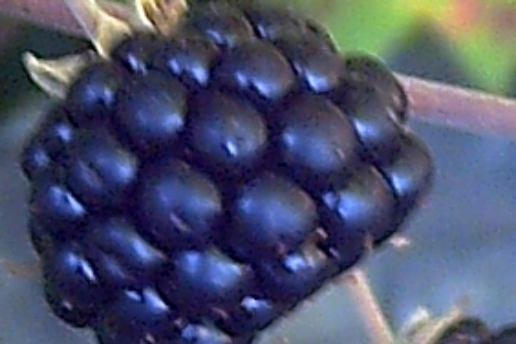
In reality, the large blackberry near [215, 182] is 2.0 centimeters wide.
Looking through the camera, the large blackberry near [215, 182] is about 9.8 centimeters away.
